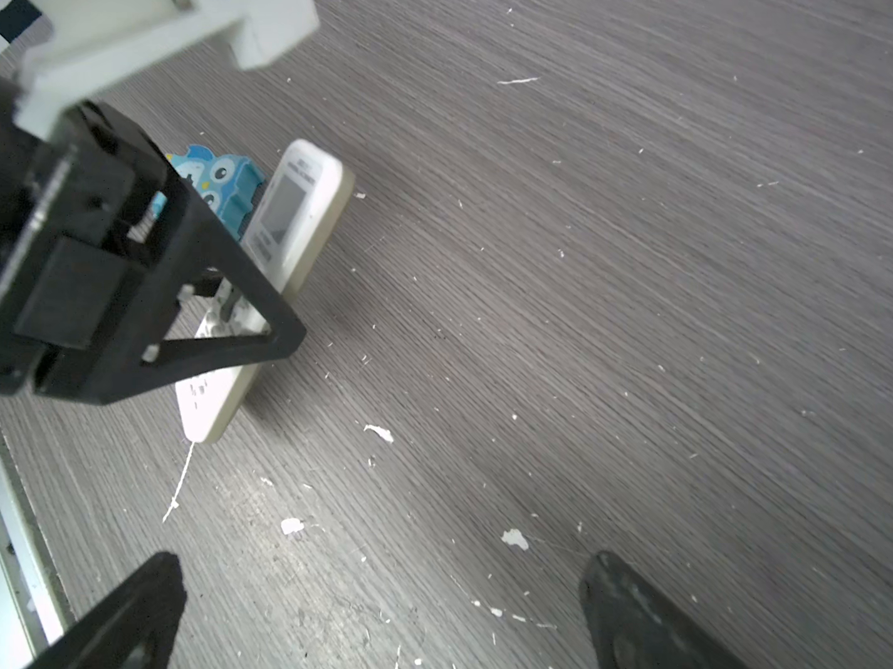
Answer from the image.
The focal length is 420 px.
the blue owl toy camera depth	264 millimeters
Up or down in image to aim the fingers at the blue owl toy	up
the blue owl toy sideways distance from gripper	96 millimeters left
